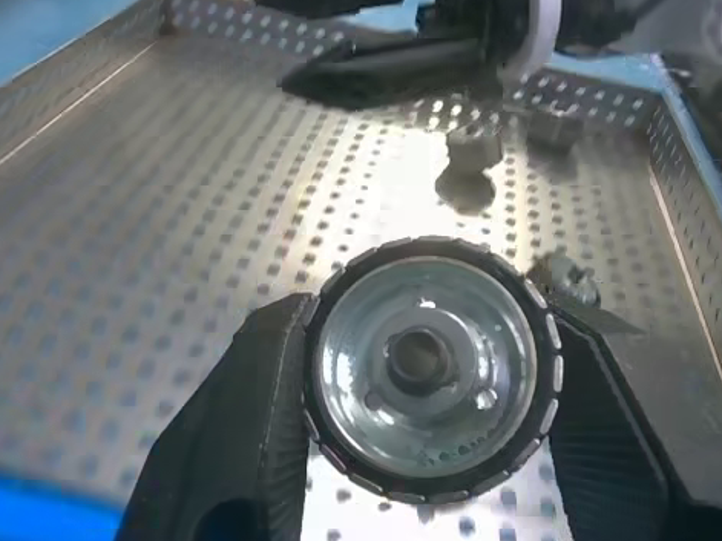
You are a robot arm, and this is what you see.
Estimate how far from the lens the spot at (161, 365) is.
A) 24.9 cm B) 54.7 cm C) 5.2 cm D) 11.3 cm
A
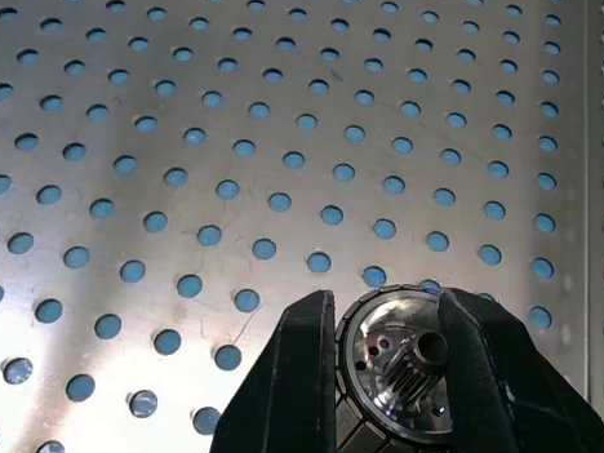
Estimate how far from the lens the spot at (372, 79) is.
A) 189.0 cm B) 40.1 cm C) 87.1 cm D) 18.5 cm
D
